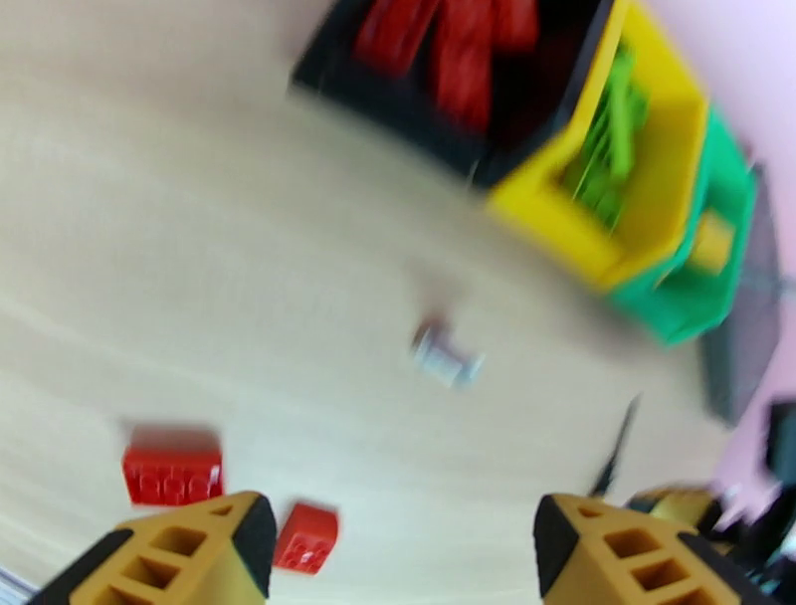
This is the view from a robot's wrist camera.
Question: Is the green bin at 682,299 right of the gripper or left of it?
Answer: Right

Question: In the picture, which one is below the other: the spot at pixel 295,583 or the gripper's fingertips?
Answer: The spot at pixel 295,583

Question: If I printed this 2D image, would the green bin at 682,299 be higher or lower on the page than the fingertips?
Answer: Higher

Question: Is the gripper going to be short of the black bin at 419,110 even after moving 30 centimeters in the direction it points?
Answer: No

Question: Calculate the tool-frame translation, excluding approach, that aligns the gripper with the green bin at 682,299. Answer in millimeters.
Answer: Right: 252 millimeters, then down: 50 millimeters

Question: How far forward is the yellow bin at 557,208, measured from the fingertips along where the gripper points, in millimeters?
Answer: 163 millimeters

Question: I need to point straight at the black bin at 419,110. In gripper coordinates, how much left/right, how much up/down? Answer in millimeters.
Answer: Right: 7 millimeters, then up: 85 millimeters

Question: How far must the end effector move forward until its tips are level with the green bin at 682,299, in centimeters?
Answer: 22.4 centimeters

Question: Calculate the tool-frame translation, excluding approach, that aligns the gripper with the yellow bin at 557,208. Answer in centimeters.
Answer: Right: 8.6 centimeters, then up: 3.5 centimeters

